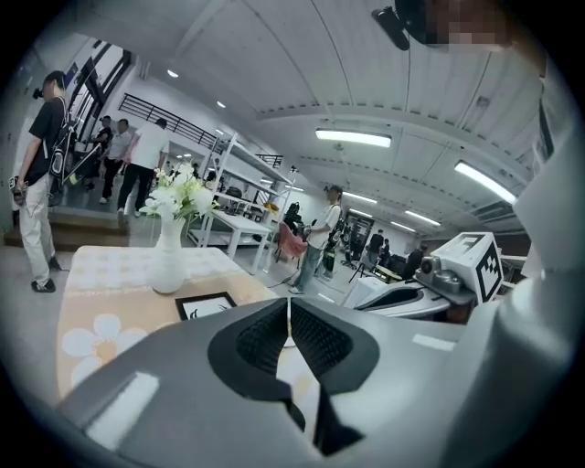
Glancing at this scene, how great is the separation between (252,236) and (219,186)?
1473 mm

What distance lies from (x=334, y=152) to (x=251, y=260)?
10.094 ft

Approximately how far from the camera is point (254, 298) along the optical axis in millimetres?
424

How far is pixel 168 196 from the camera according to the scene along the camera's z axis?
207 mm

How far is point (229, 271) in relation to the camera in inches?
20.74

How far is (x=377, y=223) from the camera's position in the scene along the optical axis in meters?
4.44

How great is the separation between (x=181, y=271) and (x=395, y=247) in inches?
222.47

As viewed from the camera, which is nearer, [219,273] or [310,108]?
[219,273]

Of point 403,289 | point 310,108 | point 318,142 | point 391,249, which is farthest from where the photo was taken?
point 391,249

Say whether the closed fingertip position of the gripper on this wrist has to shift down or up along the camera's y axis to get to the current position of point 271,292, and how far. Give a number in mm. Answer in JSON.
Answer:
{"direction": "down", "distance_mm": 179}

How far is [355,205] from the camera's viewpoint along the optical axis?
463.2 cm

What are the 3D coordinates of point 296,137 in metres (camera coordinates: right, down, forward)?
(0.180, -2.223, 2.888)

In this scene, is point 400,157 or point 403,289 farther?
point 400,157

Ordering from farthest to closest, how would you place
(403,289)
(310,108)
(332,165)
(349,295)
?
(332,165), (310,108), (349,295), (403,289)

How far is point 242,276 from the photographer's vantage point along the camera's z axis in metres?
0.53

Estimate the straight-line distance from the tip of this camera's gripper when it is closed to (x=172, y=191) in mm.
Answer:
284

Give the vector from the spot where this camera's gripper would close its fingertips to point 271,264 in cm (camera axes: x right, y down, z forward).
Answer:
(-36.4, 64.3, 270.0)

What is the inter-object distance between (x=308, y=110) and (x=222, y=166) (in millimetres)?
1643

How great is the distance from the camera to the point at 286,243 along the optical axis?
2803 mm

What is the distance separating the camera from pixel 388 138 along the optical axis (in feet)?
4.54

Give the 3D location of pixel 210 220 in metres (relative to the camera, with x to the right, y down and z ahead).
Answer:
(-1.204, -0.163, 1.950)

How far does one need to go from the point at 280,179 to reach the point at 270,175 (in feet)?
0.94

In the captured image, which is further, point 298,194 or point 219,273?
point 298,194

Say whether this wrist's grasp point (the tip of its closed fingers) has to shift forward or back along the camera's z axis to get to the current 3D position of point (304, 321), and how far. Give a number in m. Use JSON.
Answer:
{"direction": "back", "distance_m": 0.023}

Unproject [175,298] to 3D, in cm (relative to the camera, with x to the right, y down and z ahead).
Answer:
(-28.2, 16.8, 26.7)

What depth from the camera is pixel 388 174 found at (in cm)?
279.0

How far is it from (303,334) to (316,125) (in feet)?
9.87
